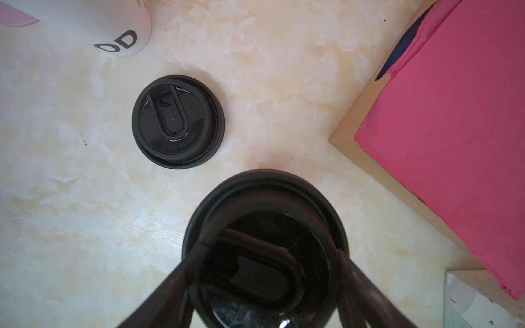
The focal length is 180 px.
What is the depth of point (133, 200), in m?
0.204
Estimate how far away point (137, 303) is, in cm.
20.8
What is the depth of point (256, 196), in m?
0.086
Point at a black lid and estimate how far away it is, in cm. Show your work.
Pixel: (177, 119)
Edges: (131, 122), (224, 122)
Apparent size = 224 - 131 = 93 px
Real size ≈ 8.6 cm
Depth = focal length * real size / apparent size = 180 * 8.6 / 93 = 16.6 cm
